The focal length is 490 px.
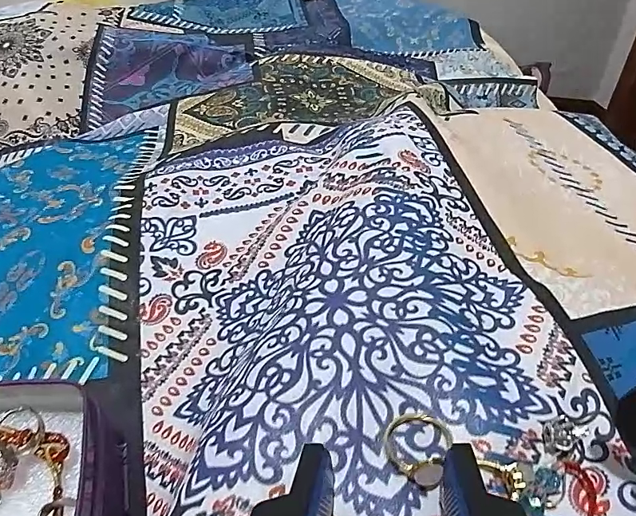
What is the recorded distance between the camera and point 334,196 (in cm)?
22.7

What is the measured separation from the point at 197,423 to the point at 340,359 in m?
0.061

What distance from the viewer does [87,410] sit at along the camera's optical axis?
0.137 meters

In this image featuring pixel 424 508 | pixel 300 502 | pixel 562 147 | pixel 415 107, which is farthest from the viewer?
pixel 562 147

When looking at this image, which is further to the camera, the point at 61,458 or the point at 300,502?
the point at 61,458

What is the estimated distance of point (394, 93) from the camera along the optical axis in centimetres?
43.6

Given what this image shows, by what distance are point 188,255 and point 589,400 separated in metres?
0.184

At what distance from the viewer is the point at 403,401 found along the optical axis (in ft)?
0.435

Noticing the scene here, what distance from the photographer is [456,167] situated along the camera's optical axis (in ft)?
0.780

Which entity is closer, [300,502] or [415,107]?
[300,502]

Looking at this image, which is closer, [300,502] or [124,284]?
[300,502]

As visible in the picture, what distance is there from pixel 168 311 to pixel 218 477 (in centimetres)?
10.5

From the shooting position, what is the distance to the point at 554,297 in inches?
6.61

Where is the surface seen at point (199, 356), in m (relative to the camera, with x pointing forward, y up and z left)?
(0.190, -0.038, 0.048)

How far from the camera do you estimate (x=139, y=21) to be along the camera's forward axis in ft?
1.876

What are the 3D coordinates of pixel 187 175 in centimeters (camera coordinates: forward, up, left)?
(26.7, 4.8, 7.4)

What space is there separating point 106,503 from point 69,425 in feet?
0.096

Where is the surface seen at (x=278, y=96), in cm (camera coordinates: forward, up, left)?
(39.6, 13.6, 3.6)

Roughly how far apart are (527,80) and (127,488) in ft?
1.971

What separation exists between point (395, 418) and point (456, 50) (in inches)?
24.59

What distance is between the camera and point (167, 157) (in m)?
0.315

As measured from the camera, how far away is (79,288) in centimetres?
21.0

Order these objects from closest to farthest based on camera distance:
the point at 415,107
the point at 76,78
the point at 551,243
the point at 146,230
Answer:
the point at 551,243
the point at 146,230
the point at 415,107
the point at 76,78
